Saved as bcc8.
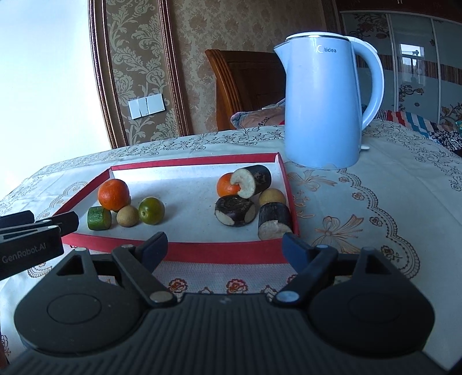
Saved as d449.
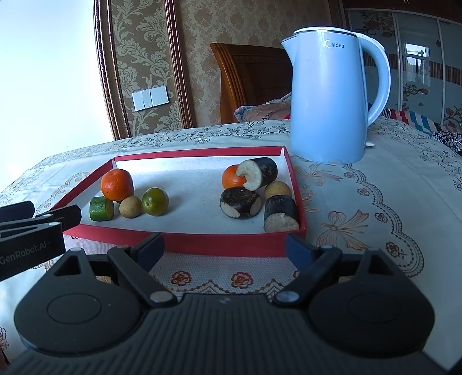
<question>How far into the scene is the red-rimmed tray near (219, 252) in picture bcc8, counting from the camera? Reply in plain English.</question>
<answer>The distance from the camera to the red-rimmed tray near (219, 252) in picture bcc8 comes out to 0.180 metres.</answer>
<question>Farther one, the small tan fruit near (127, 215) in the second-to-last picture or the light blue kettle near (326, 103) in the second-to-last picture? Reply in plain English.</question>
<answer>Depth comparison of the small tan fruit near (127, 215) in the second-to-last picture and the light blue kettle near (326, 103) in the second-to-last picture: the farther is the light blue kettle.</answer>
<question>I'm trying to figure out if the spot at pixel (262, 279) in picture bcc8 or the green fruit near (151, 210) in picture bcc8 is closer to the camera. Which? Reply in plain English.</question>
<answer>Looking at the spot at pixel (262, 279) in picture bcc8 and the green fruit near (151, 210) in picture bcc8, what sits nearer the lens is the spot at pixel (262, 279) in picture bcc8.</answer>
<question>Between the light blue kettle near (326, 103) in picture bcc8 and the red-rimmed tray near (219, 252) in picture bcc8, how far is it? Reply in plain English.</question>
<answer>The distance of the red-rimmed tray near (219, 252) in picture bcc8 from the light blue kettle near (326, 103) in picture bcc8 is about 0.277 metres.</answer>
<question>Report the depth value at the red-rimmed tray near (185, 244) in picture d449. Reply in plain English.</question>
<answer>The range from the camera to the red-rimmed tray near (185, 244) in picture d449 is 0.185 metres.</answer>
